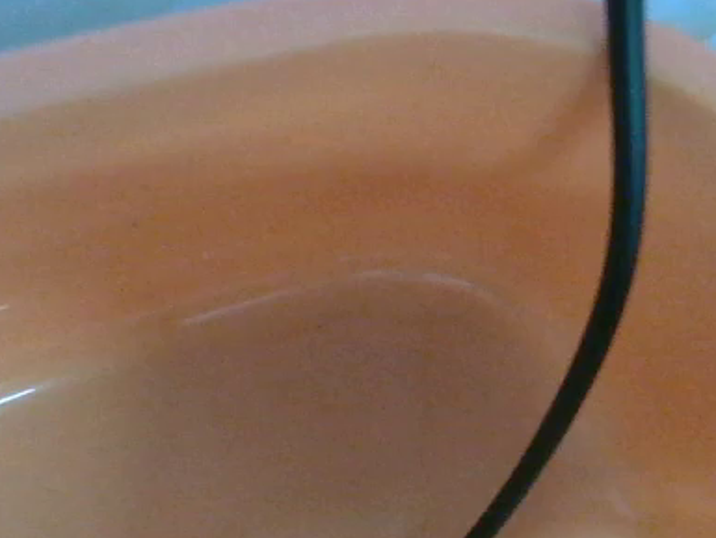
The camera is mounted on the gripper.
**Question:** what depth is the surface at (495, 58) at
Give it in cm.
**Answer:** That's 6.6 cm.

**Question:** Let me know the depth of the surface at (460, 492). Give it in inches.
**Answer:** The camera is 4.5 in from the surface at (460, 492).

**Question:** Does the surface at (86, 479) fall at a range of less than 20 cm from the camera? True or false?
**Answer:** True

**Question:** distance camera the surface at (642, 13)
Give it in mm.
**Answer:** Estimated at 62 mm.

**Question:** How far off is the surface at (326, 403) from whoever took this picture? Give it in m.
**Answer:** Around 0.115 m.

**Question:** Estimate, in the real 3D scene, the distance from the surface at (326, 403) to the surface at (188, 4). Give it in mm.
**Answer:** Looks like 74 mm.

